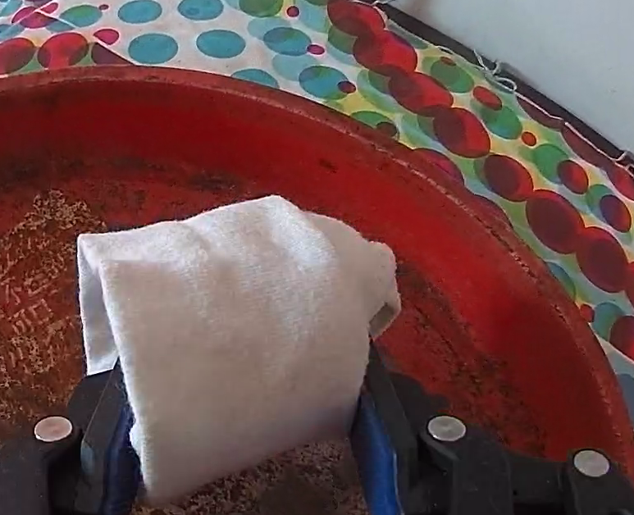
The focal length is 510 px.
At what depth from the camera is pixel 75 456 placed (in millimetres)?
71

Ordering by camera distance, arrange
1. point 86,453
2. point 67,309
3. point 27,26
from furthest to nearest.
point 27,26
point 67,309
point 86,453

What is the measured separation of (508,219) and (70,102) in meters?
0.190

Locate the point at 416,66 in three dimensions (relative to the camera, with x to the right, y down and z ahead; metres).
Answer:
(0.056, -0.101, 0.255)

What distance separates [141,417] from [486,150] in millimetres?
210

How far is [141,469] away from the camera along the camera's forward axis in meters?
0.076

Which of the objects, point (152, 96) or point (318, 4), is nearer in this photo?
point (152, 96)

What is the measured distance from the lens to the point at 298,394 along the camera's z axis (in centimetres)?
8.7

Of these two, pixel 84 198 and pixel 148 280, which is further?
pixel 84 198

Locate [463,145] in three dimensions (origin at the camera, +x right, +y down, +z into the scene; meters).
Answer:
(0.072, -0.052, 0.233)

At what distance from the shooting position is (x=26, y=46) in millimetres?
218

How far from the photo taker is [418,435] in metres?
0.082

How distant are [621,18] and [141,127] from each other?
0.235m

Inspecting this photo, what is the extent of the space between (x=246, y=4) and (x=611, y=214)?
22.9cm

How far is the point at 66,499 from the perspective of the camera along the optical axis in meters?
0.063

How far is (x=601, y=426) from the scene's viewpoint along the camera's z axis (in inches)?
5.48

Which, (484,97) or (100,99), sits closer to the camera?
(100,99)

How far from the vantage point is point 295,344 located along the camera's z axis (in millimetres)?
88

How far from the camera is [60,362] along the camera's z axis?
6.00 inches

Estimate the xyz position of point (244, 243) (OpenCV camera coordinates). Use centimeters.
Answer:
(-1.4, -0.3, 9.7)

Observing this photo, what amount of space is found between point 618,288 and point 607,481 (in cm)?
17.2

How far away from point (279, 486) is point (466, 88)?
0.214 meters

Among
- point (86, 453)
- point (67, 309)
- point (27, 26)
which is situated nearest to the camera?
point (86, 453)
